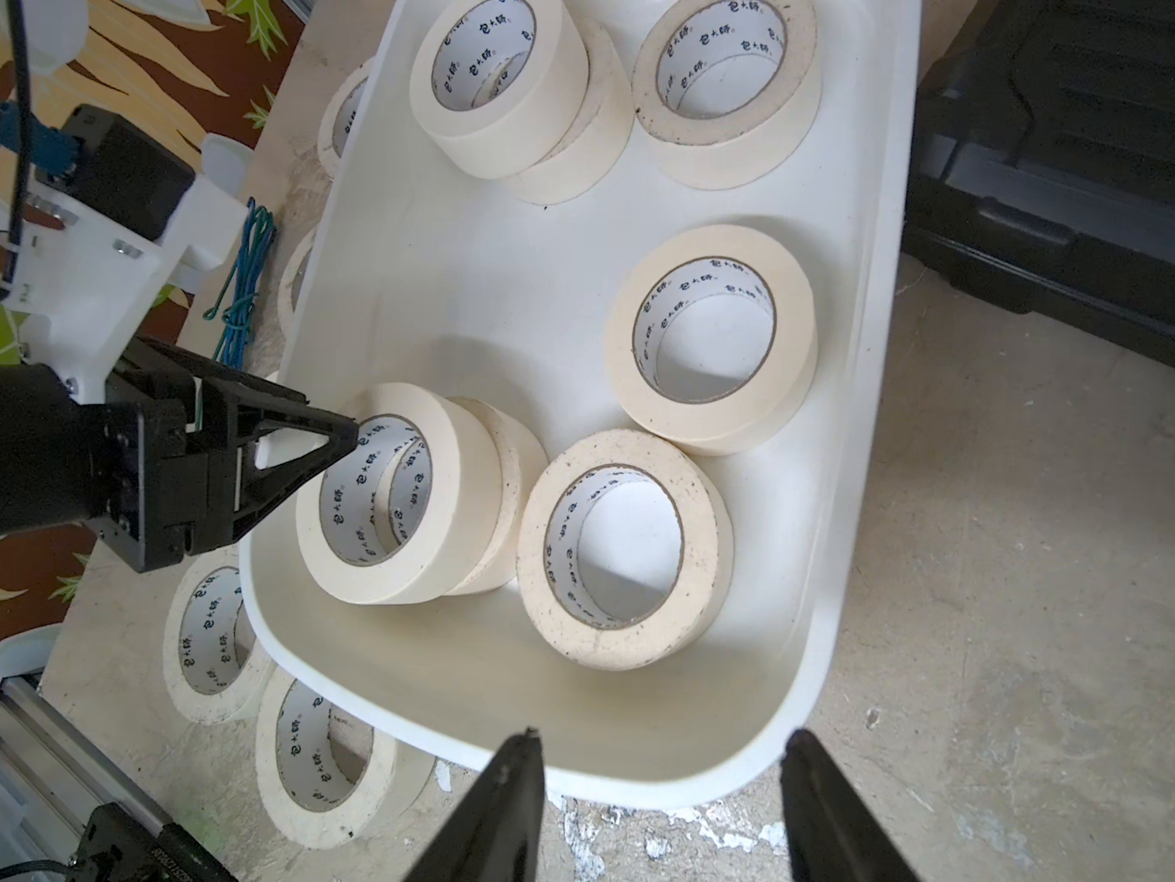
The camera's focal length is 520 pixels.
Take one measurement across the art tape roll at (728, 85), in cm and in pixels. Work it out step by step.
True size ~ 11.4 cm
Opposite edges: (633, 94), (820, 94)
Size in pixels = 820 - 633 = 187 px
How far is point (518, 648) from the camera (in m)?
0.316
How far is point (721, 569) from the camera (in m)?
0.260
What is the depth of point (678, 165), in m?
0.331
